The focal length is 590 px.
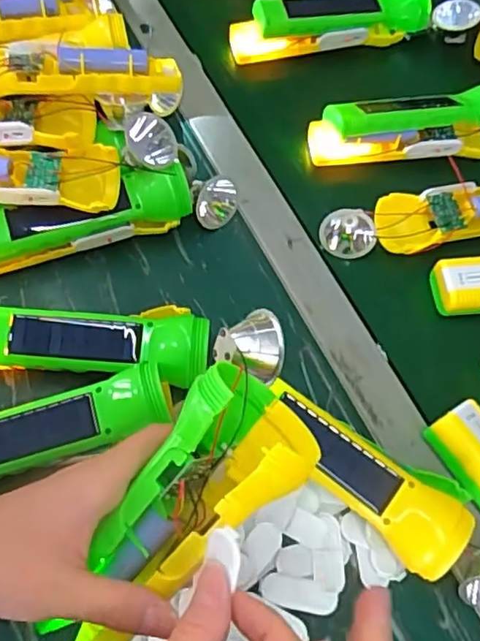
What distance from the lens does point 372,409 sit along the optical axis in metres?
0.445

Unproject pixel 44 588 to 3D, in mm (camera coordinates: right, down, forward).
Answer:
(-85, 117, 253)

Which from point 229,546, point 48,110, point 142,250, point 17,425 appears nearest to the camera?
point 229,546

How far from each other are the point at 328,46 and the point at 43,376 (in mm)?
405

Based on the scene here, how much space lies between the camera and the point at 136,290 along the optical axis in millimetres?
460

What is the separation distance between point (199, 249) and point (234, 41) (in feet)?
0.741

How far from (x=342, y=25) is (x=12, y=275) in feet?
1.242

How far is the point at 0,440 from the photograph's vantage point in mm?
371

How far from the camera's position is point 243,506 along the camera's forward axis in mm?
257

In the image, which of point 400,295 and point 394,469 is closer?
point 394,469

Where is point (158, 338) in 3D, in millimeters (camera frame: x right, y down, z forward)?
(-57, 12, 408)

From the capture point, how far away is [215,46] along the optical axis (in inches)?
22.61

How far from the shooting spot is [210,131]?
1.709 ft

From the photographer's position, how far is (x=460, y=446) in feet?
1.378

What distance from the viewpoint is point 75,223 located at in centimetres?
43.8

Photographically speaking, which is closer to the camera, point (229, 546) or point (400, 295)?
point (229, 546)

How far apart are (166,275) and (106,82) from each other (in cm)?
15.1

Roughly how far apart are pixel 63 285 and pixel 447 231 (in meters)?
0.314

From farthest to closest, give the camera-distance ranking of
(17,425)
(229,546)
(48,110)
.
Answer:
(48,110), (17,425), (229,546)

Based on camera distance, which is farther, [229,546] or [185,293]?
[185,293]

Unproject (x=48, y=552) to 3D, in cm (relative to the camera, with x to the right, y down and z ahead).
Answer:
(-8.5, 10.3, 25.6)

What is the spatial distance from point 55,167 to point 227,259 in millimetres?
154

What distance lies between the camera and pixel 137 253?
1.537 feet
